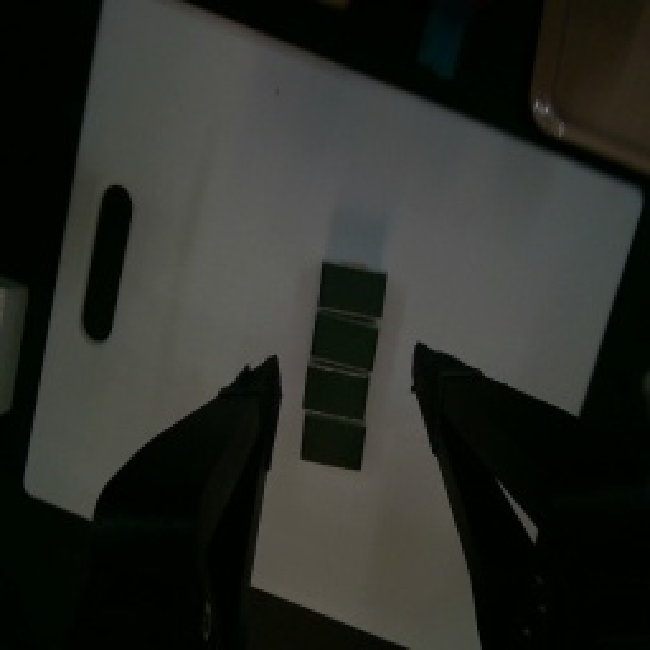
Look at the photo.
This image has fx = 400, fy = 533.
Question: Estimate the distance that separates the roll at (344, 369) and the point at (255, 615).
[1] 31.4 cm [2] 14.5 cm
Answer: 2

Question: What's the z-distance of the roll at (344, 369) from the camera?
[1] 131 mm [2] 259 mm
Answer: 2

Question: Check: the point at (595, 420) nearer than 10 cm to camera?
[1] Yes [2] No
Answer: 2

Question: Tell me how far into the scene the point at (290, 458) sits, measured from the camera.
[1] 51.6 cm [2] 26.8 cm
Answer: 2

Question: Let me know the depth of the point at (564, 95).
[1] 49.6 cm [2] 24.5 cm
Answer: 2

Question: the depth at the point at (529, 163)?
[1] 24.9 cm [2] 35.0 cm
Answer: 1

